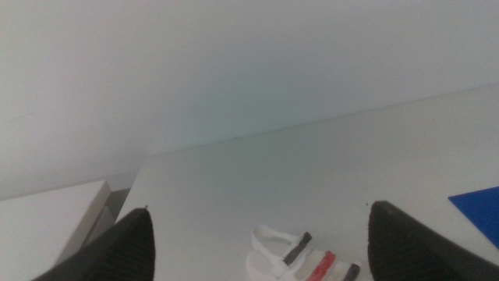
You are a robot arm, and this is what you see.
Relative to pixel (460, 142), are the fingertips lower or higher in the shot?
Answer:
lower
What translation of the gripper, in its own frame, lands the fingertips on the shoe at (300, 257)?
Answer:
right: 4 cm, down: 16 cm, forward: 17 cm
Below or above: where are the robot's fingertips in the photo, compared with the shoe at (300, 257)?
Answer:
above
